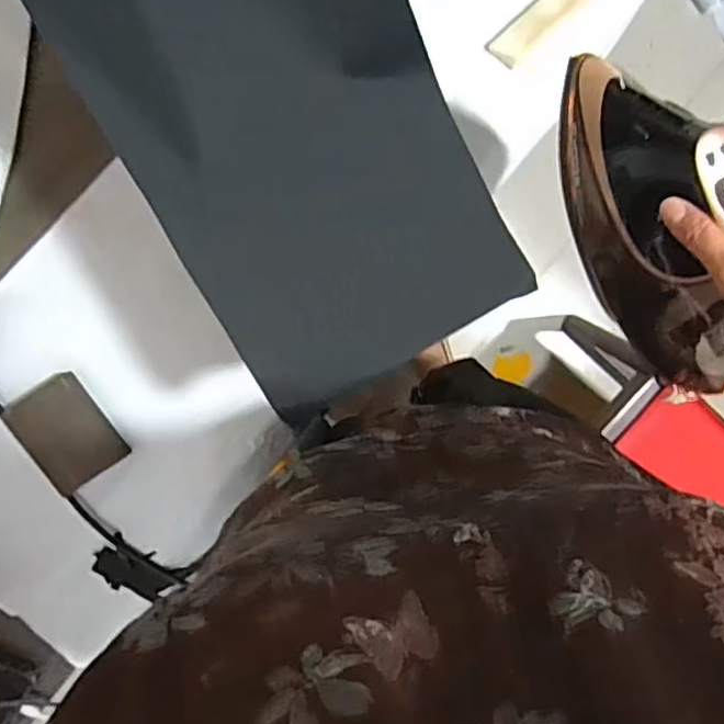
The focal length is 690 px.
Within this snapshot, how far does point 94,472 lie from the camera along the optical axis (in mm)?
691

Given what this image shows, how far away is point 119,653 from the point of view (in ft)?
0.818

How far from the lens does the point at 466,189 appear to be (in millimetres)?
398

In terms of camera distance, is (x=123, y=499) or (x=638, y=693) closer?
(x=638, y=693)

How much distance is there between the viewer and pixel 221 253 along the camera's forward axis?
0.394m

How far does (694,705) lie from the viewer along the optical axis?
0.638 feet

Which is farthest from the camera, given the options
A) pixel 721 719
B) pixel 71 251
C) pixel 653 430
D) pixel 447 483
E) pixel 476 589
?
pixel 653 430

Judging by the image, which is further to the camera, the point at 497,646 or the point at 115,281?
the point at 115,281

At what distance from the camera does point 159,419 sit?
0.701 metres

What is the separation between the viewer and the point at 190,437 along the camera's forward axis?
70.5 centimetres

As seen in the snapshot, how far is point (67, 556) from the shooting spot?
2.327 feet

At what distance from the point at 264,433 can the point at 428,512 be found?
1.400ft

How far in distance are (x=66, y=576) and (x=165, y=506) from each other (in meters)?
0.117

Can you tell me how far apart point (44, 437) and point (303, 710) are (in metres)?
0.545

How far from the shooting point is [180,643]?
0.246 metres

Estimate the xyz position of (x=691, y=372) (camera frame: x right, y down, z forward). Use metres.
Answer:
(0.249, 0.008, 0.506)

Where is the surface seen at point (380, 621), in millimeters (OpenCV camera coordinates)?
(6, 87, 236)

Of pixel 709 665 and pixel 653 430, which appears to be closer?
pixel 709 665

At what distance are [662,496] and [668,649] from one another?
7.3 centimetres

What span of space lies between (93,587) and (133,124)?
511 millimetres

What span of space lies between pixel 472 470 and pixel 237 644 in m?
0.174

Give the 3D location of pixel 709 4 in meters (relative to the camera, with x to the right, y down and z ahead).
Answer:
(0.690, -0.711, 1.313)

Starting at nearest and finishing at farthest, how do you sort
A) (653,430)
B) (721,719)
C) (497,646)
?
(721,719) < (497,646) < (653,430)
